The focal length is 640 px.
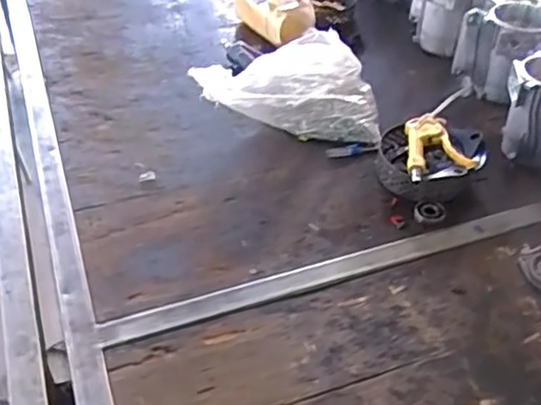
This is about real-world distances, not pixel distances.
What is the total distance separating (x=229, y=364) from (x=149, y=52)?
67.1 centimetres

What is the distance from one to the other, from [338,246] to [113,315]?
287 mm

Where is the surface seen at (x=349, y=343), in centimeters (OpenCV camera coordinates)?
(8.8, 15.6, 70.6)

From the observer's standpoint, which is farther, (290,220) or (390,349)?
(290,220)

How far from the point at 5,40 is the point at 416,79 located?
1.922 metres

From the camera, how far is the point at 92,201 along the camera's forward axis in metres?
0.864

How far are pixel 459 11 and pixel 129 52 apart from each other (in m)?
0.580

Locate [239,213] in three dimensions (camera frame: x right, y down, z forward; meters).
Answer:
(-0.042, 0.014, 0.860)

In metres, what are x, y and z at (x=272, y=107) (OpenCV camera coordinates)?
(0.003, -0.147, 0.982)

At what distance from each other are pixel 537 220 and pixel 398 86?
0.396 metres

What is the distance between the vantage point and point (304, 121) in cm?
97.6

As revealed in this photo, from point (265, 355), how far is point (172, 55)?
63.7cm

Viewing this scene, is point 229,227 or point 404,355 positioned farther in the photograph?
point 229,227

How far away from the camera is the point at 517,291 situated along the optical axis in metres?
0.756

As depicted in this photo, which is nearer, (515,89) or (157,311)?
(157,311)

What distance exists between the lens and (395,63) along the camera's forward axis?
1155 millimetres

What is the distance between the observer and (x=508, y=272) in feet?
2.544

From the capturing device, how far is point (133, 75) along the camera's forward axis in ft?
3.600

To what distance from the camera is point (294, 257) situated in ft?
2.616

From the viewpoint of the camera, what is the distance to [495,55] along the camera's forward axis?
0.985 m

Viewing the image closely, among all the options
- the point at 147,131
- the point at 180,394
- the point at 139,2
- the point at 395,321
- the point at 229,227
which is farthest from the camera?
the point at 139,2

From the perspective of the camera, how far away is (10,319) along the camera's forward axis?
0.732 m

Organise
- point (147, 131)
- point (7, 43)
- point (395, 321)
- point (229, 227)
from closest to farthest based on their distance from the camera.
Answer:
point (395, 321), point (229, 227), point (147, 131), point (7, 43)
